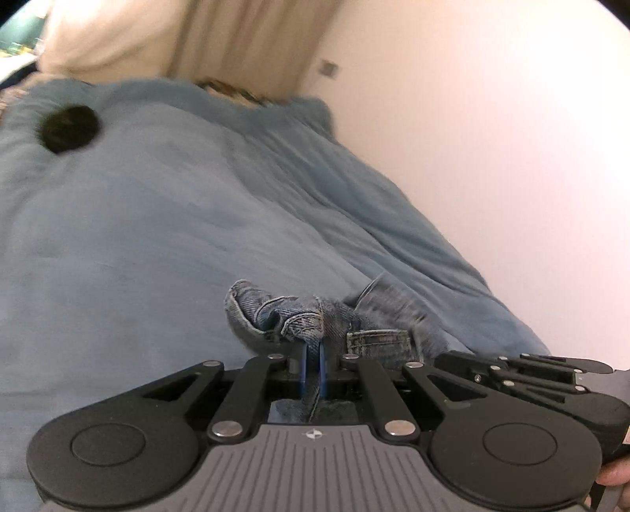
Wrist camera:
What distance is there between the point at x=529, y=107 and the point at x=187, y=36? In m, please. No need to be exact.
roughly 1.80 m
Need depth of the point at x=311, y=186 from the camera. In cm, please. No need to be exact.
roughly 108 cm
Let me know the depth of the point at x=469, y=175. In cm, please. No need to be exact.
roughly 91 cm
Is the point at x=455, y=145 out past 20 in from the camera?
yes
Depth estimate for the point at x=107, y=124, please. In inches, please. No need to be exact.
roughly 33 in
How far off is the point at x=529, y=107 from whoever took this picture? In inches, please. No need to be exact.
roughly 27 in
